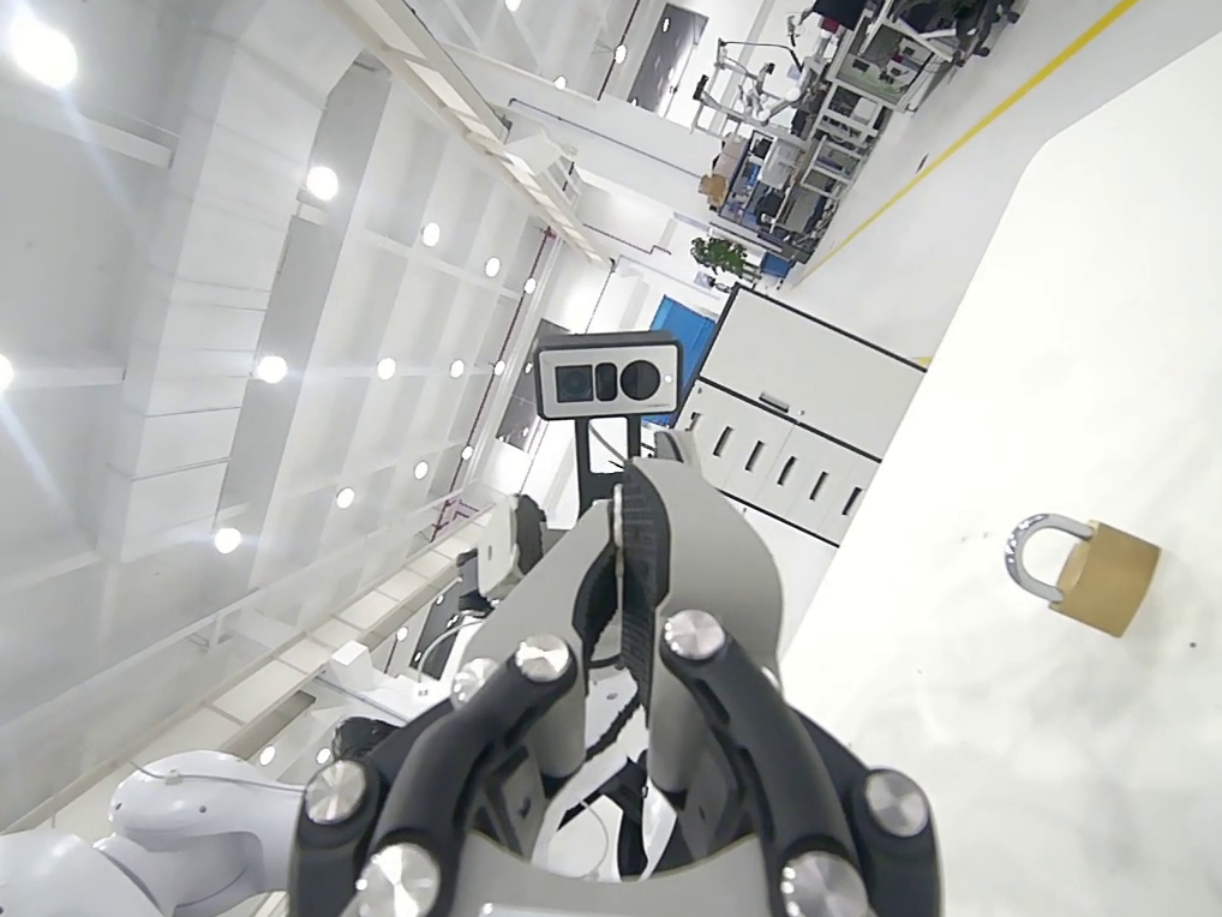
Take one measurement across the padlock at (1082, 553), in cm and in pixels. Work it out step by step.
Physical size ≈ 4.4 cm
Edges: (1057, 612), (1096, 521)
Size in pixels = √((1096 - 1057)² + (612 - 521)²) = 99 px
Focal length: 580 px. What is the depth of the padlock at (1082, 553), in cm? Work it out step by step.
Depth = focal length · physical size / size in pixels = 580 · 4.4 / 99 = 25.8 cm
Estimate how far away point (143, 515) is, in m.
3.368
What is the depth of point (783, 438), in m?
1.969
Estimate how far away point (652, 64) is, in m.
5.915
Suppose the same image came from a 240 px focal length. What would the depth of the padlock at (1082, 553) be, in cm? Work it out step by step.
Depth = focal length · physical size / size in pixels = 240 · 4.4 / 99 = 10.7 cm
